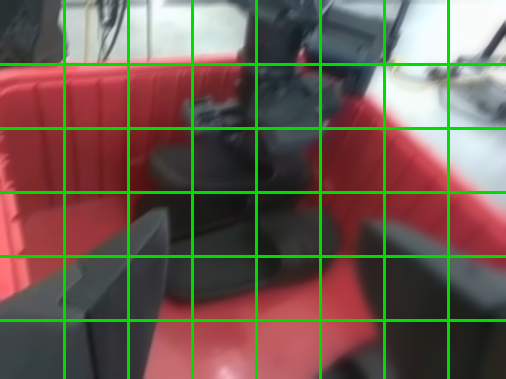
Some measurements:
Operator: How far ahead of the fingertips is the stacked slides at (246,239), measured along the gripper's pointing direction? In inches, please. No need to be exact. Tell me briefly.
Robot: Roughly 14 in.
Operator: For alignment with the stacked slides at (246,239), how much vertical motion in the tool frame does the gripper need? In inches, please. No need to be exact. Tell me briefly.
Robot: It's 9 in down.
